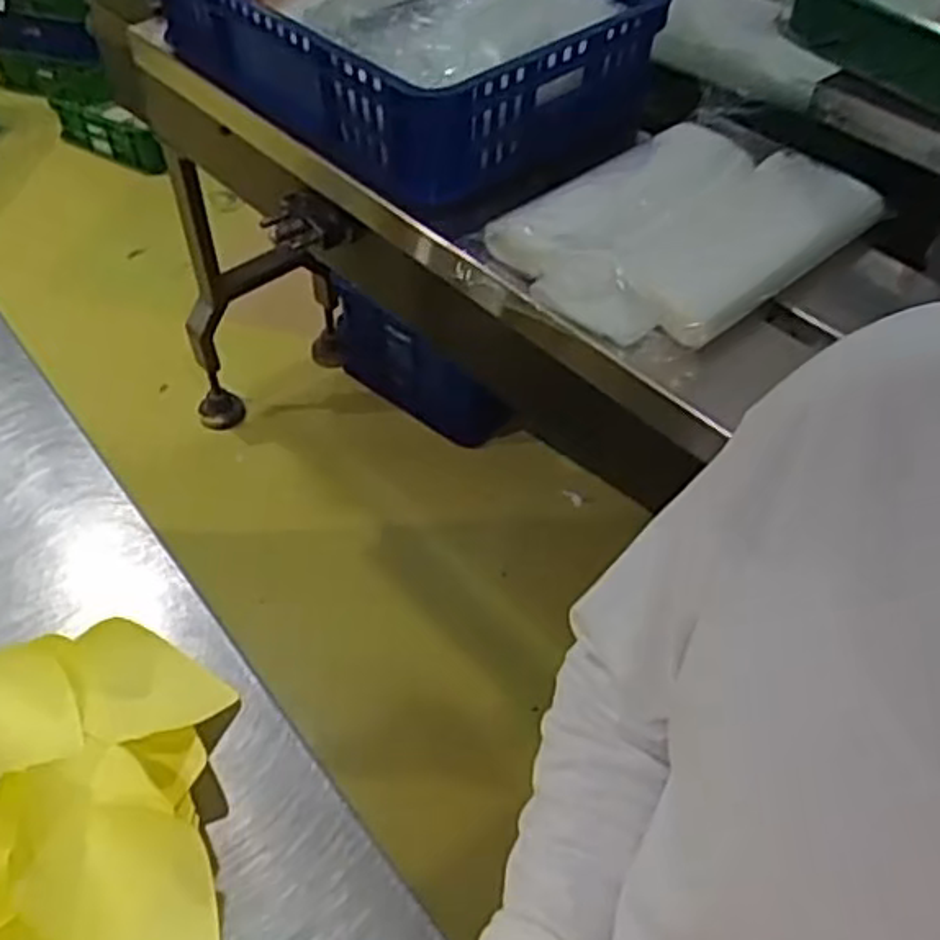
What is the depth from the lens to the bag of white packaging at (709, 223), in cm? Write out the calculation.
Edges: (484, 243), (884, 205)
Real span across the view ≈ 41.8 cm
Apparent span = √((884 - 484)² + (243 - 205)²) = 402 px
Focal length ≈ 940 px
Distance from the camera = focal length · real span / apparent span = 940 · 41.8 / 402 = 97.7 cm
